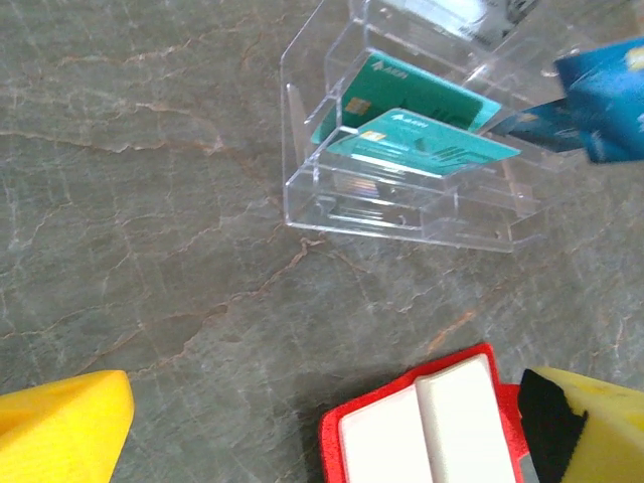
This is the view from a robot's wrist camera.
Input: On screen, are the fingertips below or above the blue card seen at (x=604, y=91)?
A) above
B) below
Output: B
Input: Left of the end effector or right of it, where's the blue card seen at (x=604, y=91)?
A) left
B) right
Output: B
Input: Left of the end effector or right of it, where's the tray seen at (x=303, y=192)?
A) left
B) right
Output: A
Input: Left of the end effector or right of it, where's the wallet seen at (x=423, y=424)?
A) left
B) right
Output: B
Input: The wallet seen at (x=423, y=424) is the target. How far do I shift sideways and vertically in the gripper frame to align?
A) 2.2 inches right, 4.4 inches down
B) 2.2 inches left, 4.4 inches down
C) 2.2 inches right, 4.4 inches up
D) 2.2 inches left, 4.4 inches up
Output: A
